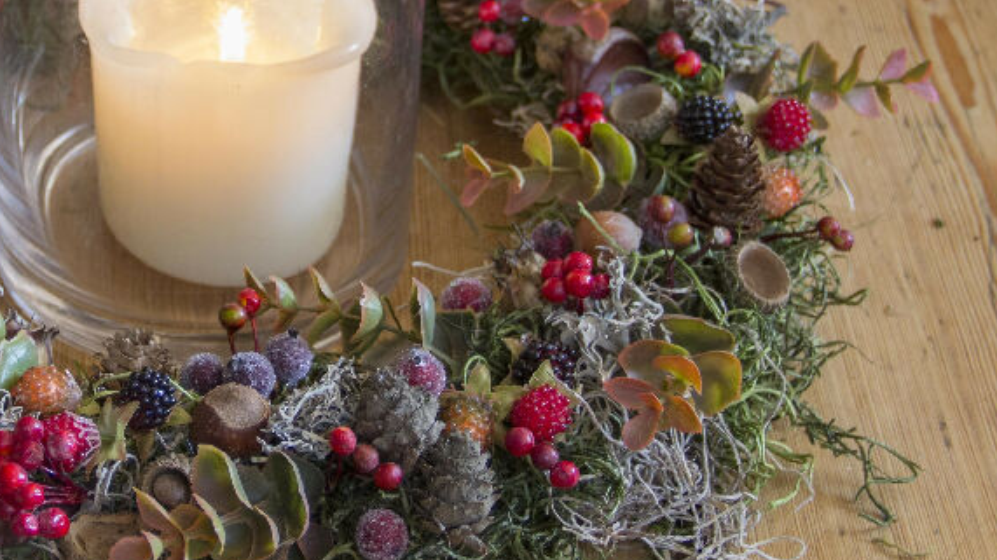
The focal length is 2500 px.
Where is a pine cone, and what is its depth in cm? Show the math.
Location: (456, 491)
Opposite edges: (447, 431), (465, 553)
Size in the image = √((465 - 447)² + (553 - 431)²) = 123 px
Actual size ≈ 3.2 cm
Depth = focal length · actual size / size in the image = 2500 · 3.2 / 123 = 65.0 cm
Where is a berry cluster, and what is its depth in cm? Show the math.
Location: (32, 461)
Opposite edges: (11, 531), (68, 412)
Size in the image = √((68 - 11)² + (531 - 412)²) = 132 px
Actual size ≈ 3.4 cm
Depth = focal length · actual size / size in the image = 2500 · 3.4 / 132 = 64.4 cm
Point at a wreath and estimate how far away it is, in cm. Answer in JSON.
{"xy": [299, 382], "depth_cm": 68.4}
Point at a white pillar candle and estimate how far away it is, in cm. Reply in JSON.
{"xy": [226, 100], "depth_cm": 71.6}
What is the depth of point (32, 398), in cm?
66.7
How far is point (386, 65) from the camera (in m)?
0.740
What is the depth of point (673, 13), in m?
0.814
